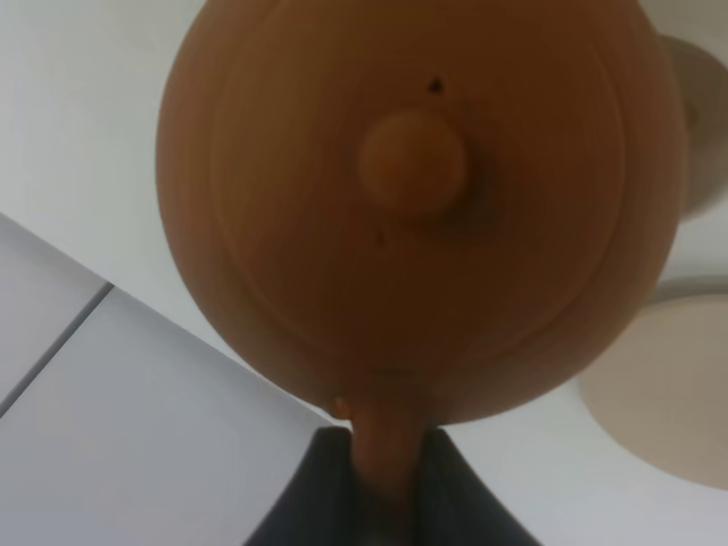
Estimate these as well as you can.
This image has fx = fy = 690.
Estimate the distance from the camera to the spot at pixel (80, 340). Answer in centimeters. Leave out the unit. 31.7
closer to camera: the spot at pixel (48, 265) or the spot at pixel (138, 48)? spot at pixel (138, 48)
Distance from camera: which is greater, the spot at pixel (18, 240) or the spot at pixel (725, 438)? spot at pixel (18, 240)
